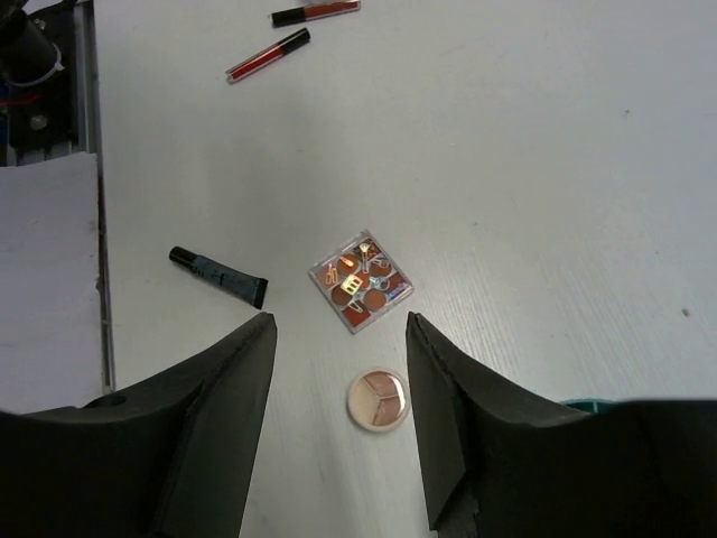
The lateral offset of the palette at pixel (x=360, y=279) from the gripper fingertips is 6 mm to the right.
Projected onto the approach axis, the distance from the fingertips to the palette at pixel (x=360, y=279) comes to 160 mm.
